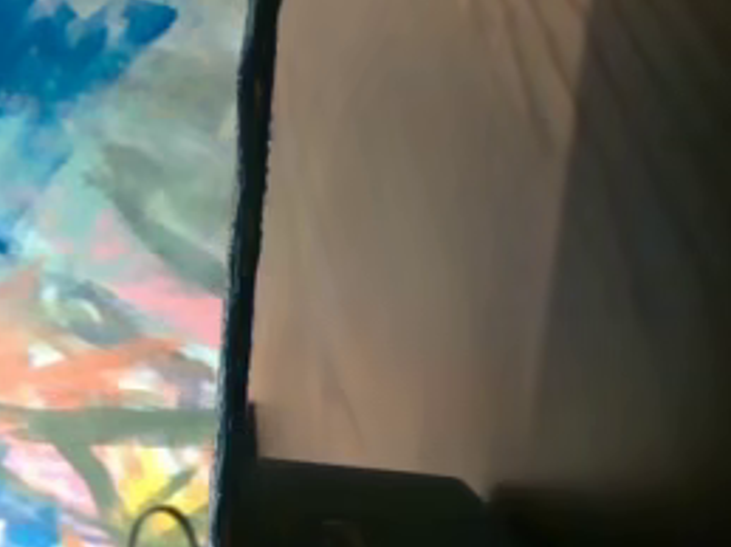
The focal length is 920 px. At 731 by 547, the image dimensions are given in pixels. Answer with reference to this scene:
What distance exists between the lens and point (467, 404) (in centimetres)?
31.0

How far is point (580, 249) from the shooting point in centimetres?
24.9

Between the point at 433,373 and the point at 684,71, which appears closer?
the point at 684,71

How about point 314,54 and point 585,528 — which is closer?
point 585,528

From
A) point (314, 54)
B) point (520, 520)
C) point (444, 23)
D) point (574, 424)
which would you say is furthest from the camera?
point (314, 54)

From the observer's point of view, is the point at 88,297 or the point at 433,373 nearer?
the point at 433,373

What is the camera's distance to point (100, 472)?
1336mm

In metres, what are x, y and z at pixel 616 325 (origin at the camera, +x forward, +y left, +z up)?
(0.228, -0.060, -0.013)

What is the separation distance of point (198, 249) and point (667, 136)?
3.003ft

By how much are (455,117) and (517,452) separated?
135mm

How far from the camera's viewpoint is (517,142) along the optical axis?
11.53 inches

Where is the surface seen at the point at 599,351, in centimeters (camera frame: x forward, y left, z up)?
(23.4, -5.8, -1.9)

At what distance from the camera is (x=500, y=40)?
1.030 feet

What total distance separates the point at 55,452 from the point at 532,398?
3.824ft

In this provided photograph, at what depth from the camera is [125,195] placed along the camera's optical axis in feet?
3.368

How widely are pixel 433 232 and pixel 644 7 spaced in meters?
0.143

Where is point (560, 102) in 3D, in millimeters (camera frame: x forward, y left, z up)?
(268, -55, 49)

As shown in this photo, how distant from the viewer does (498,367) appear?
0.289 m

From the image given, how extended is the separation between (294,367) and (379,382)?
17.4 cm

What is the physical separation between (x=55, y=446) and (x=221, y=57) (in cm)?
66.2

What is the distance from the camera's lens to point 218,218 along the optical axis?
3.497 feet

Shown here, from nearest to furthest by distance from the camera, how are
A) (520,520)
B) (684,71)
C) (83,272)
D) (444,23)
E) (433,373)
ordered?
(684,71), (520,520), (433,373), (444,23), (83,272)

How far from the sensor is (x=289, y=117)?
0.680 m
